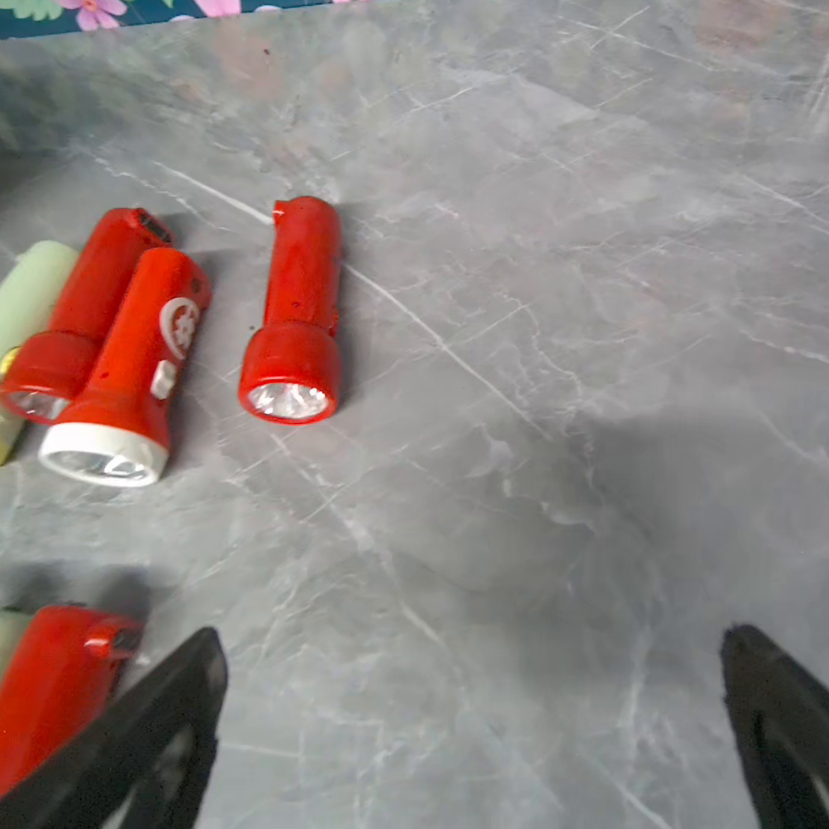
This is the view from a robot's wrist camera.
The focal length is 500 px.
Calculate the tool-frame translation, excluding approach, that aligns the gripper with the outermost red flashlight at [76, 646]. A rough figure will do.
Left 0.15 metres, down 0.09 metres.

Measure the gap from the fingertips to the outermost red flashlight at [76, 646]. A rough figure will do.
0.18 metres.

